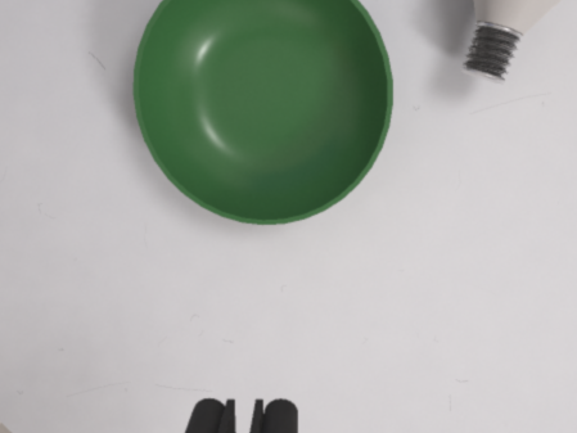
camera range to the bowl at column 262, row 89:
0.35m
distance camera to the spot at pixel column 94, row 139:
0.37m
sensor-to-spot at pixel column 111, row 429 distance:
0.42m
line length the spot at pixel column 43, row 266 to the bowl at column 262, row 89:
0.19m
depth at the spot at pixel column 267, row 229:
0.38m
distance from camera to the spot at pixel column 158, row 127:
0.34m
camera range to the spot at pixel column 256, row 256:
0.38m
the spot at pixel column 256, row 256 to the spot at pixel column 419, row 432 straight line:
0.18m
